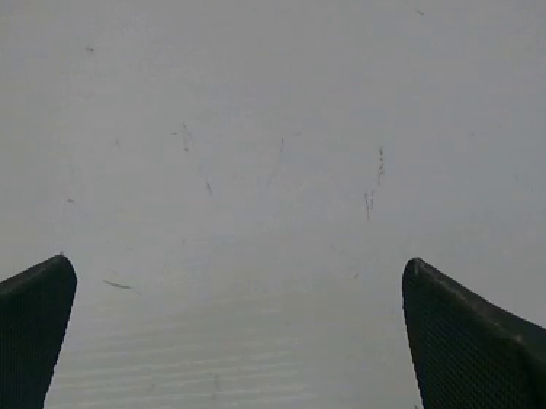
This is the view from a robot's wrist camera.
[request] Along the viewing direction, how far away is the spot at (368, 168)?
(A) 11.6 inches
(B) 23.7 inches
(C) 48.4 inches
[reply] A
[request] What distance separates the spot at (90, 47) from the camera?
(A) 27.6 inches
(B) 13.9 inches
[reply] B
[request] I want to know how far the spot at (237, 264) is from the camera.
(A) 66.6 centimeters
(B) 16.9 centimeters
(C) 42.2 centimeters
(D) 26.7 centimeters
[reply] D
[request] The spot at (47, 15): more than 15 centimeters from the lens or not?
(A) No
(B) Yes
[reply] B
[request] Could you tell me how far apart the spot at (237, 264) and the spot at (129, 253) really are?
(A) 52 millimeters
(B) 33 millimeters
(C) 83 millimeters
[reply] A
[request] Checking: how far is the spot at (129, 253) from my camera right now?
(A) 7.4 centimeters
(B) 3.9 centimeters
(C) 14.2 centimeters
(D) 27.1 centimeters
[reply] D
